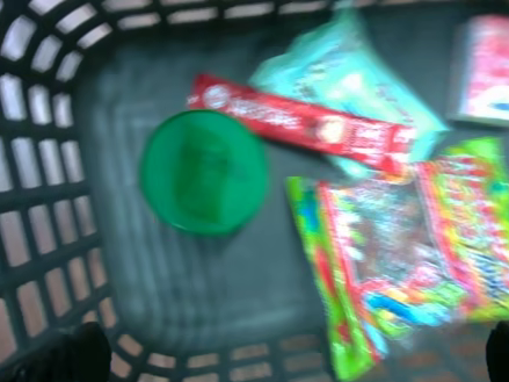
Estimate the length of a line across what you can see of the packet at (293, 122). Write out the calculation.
Actual span ≈ 15.5 cm
Endpoints: (192, 96), (406, 151)
Apparent span = sqrt((406 - 192)^2 + (151 - 96)^2) = 221 px
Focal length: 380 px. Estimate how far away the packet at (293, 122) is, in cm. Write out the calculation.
Distance = focal length * actual span / apparent span = 380 * 15.5 / 221 = 26.7 cm
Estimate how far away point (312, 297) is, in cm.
29.6
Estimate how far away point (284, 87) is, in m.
0.259
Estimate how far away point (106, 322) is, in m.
0.246
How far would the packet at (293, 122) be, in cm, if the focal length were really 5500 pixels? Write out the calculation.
Distance = focal length * actual span / apparent span = 5500 * 15.5 / 221 = 385.7 cm
